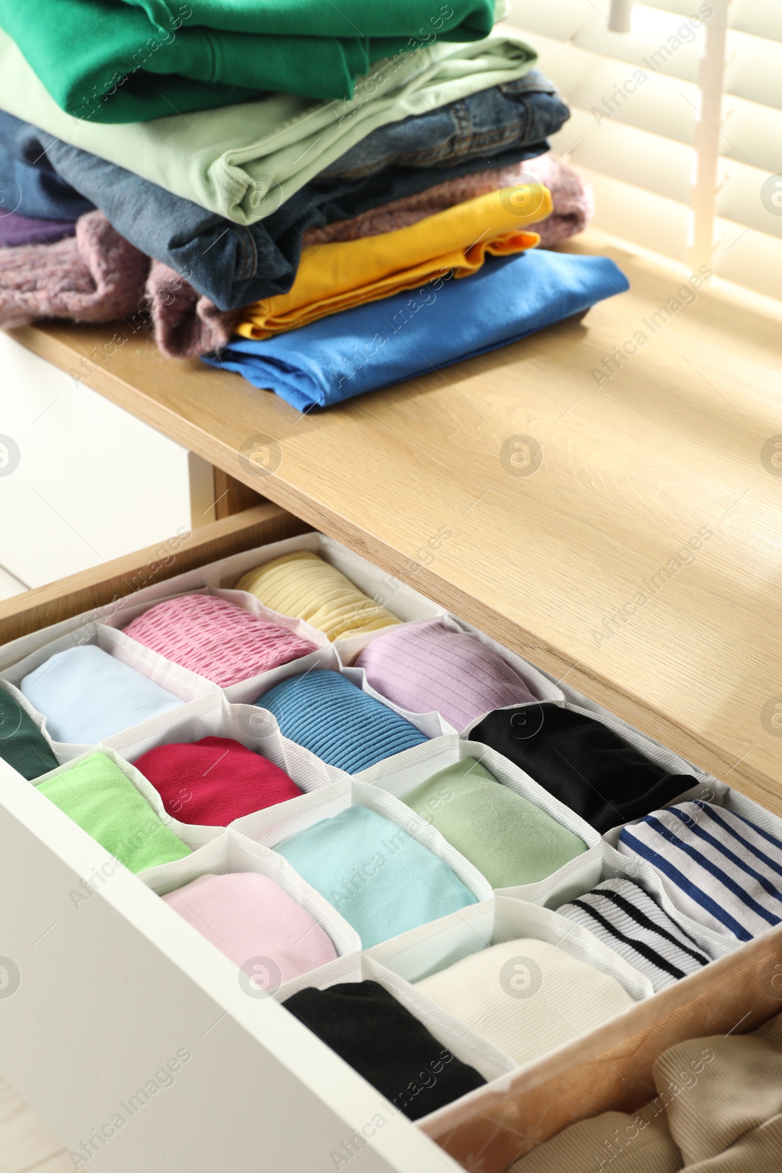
### Need to know how long the light blue folded sock located at (375, 874) is before moving on. Round it. Reply in plain English.
I make the light blue folded sock located at (375, 874) about 0.08 m.

### What's the camera's distance to the blue ribbed folded sock located at (338, 720)? Round it. Reply in plain English.
That's 0.83 m.

### What is the length of the purple folded garment located at (441, 671) at its widest or tallest, whichever is longer? Round it. Reply in plain English.
About 0.09 m.

